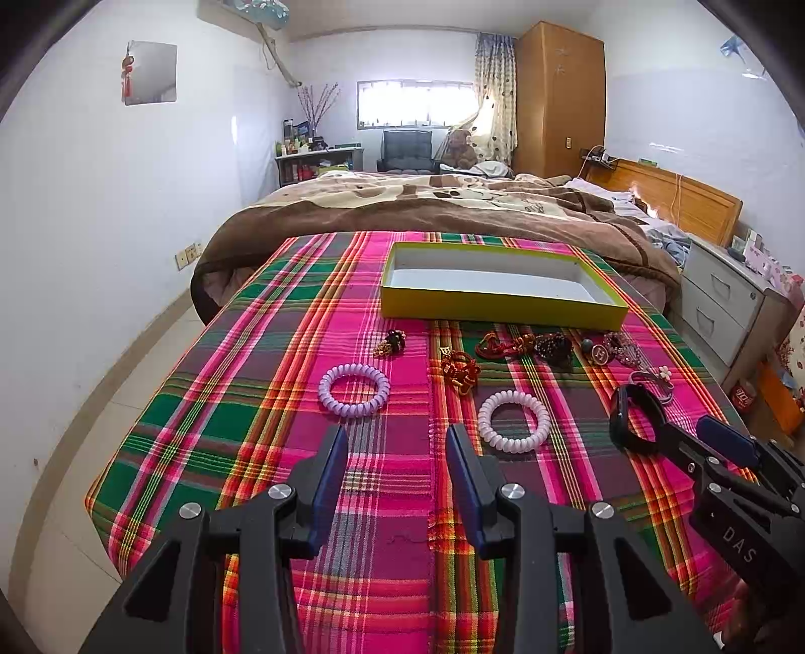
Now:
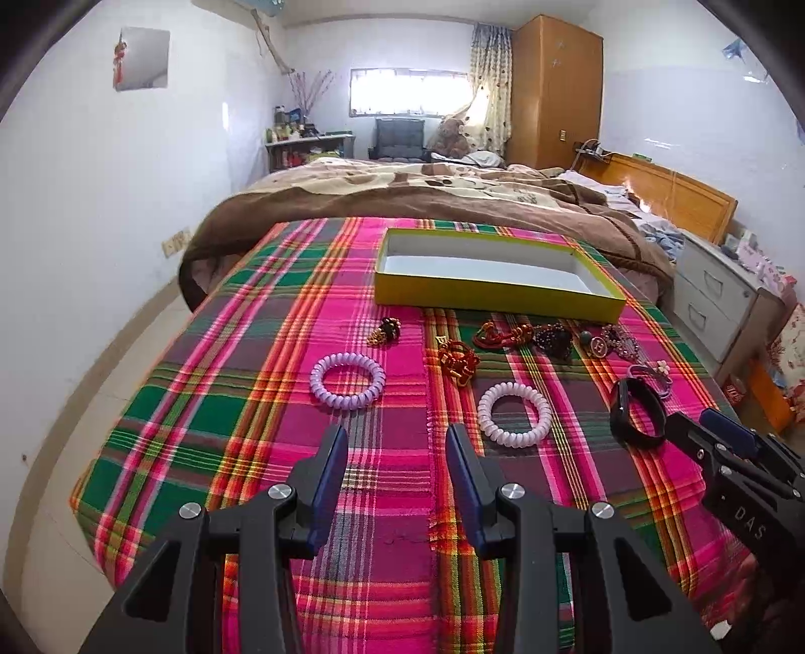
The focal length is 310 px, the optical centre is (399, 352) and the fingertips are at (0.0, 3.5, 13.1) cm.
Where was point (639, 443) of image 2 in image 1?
[639, 448]
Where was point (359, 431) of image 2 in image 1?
[365, 437]
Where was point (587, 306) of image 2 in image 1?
[590, 315]
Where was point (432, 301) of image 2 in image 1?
[437, 313]
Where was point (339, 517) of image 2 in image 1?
[343, 517]
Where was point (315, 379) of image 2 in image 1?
[323, 388]
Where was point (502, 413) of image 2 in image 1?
[501, 420]
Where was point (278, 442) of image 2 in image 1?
[287, 448]
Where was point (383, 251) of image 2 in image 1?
[390, 265]
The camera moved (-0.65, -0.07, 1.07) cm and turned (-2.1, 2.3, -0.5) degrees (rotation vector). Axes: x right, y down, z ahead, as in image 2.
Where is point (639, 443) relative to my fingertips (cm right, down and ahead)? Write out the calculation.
Match in image 1: (639, 448)
Lens distortion: too large to triangulate
Estimated depth ≈ 16.6 cm
Right of the camera ≈ 17.4 cm
Down from the camera ≈ 6.6 cm
From the fingertips = (right, down, depth) − fingertips = (17.4, 6.6, 16.6) − (0.0, 3.5, 13.1) = (17.4, 3.1, 3.5) cm
Would closing now pinch that exact spot? no
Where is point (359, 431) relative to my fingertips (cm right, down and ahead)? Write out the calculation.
Match in image 1: (365, 437)
Lens distortion: small
Corrected for the turn = (365, 437) rotated by (2.1, -2.3, 0.5) degrees = (352, 425)
Parallax in x = 352 − 359 = -7 px, too small to triangulate
Estimated depth ≈ 18.7 cm
Right of the camera = (x − centre x) × depth ÷ focal length = (359 − 399) × 18.7 ÷ 310 = -2.4 cm
Down from the camera = (y − centre y) × depth ÷ focal length = (431 − 352) × 18.7 ÷ 310 = 4.8 cm
From the fingertips = (right, down, depth) − fingertips = (-2.4, 4.8, 18.7) − (0.0, 3.5, 13.1) = (-2.4, 1.3, 5.6) cm
Would closing now pinch that exact spot? no
